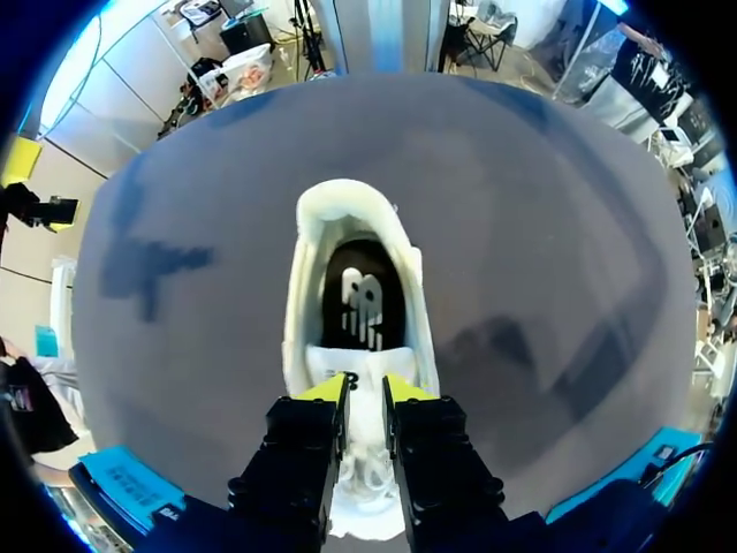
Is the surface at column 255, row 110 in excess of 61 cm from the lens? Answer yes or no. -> No.
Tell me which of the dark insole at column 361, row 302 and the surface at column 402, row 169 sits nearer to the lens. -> The dark insole at column 361, row 302.
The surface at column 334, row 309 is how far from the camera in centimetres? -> 13.1 cm.
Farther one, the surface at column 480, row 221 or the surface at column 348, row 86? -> The surface at column 348, row 86.
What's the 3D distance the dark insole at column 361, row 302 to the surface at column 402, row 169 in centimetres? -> 16.7 cm.
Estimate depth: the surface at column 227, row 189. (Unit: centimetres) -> 24.8 cm.
